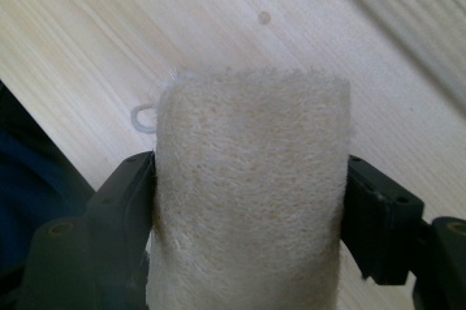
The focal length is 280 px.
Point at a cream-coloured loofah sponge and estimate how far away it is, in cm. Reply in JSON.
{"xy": [254, 125], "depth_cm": 7.1}
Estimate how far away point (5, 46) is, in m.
0.190
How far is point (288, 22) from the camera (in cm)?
13.8
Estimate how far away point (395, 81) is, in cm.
13.1
